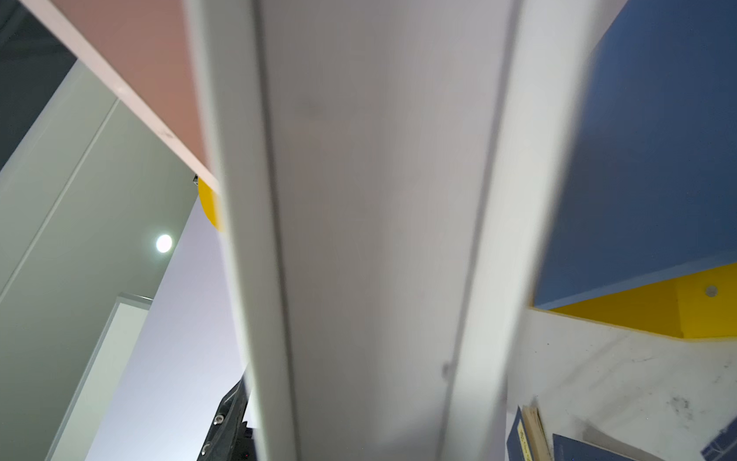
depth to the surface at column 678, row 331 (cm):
28
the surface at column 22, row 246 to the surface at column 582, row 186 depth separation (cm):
107
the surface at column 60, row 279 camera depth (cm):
147
